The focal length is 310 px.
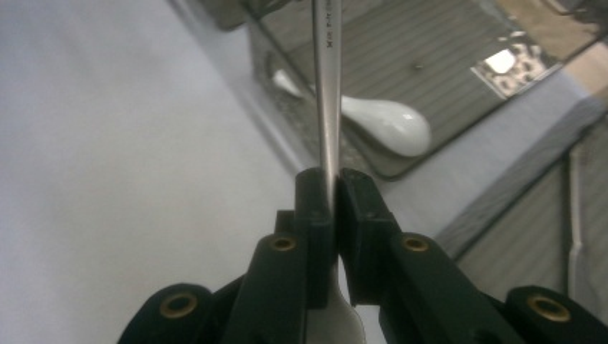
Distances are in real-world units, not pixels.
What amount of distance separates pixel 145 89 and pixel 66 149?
74 millimetres

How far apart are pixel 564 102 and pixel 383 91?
17.1cm

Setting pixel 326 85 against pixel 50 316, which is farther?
pixel 50 316

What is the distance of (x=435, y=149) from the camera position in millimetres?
255

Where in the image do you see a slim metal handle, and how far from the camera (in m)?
(326, 86), 0.093 m

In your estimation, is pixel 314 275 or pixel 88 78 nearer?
pixel 314 275

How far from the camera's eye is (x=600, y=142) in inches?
10.73

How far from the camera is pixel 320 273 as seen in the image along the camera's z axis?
0.244 ft

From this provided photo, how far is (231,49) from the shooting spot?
275mm

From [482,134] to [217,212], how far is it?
0.228 metres

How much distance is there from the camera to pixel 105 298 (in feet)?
0.664

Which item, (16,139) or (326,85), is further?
(16,139)

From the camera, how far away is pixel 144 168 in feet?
0.766

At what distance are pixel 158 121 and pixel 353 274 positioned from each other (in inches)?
8.79

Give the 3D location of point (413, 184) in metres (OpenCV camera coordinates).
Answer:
(0.087, 0.010, 0.246)

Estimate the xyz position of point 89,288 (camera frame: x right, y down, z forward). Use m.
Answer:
(-0.141, 0.077, 0.204)

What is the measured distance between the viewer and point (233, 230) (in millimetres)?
224

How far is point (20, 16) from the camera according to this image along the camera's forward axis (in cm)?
26.9
